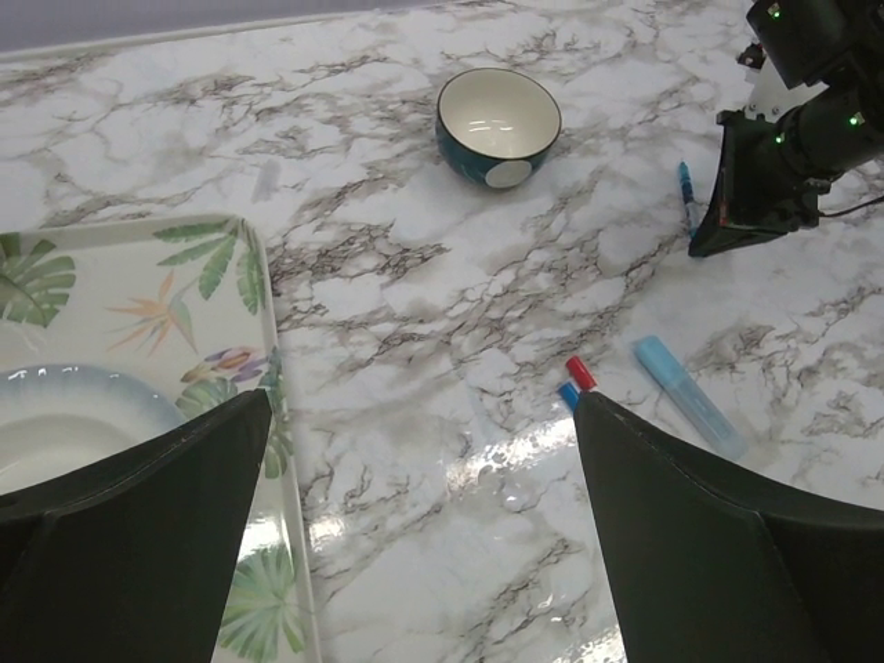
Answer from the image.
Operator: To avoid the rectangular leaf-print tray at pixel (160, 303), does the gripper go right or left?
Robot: right
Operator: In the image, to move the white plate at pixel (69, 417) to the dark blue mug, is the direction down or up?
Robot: up
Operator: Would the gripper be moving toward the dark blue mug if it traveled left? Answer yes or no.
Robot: no
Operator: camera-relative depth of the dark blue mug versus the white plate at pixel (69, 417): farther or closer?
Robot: farther
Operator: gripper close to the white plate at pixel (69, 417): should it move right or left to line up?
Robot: left
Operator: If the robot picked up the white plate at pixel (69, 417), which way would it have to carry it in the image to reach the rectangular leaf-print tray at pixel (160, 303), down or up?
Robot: up
